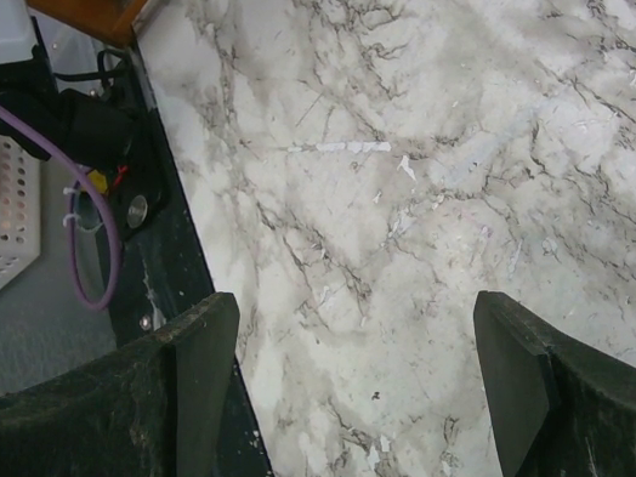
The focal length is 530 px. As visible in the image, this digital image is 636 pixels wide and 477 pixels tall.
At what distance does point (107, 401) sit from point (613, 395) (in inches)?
2.87

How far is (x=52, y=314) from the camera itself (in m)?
0.572

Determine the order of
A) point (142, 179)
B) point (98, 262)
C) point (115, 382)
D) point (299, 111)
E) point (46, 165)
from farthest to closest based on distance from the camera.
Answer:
1. point (46, 165)
2. point (98, 262)
3. point (142, 179)
4. point (299, 111)
5. point (115, 382)

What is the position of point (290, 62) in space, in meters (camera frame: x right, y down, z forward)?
(-0.019, -0.130, 0.394)

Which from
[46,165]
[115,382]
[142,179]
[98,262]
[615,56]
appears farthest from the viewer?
[46,165]

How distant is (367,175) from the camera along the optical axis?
0.322 m

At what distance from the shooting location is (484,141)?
0.271 metres

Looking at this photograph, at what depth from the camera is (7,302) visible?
25.81 inches

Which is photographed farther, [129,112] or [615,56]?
[129,112]

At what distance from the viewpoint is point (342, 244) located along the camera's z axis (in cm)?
32.4

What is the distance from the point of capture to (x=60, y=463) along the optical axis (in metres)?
0.069

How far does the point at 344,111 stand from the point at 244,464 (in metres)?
0.237

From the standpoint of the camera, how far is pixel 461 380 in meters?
0.255

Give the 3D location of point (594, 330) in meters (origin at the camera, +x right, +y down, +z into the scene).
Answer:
(0.120, 0.040, 0.217)

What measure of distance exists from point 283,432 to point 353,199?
0.150m

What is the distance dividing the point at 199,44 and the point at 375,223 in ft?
0.915

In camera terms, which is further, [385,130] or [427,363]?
[385,130]

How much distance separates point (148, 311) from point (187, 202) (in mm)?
95

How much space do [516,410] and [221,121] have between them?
14.84 inches

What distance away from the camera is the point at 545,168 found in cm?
24.5

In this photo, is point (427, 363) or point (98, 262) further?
point (98, 262)

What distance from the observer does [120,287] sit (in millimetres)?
489

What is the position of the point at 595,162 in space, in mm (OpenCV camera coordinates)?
(128, -35, 229)
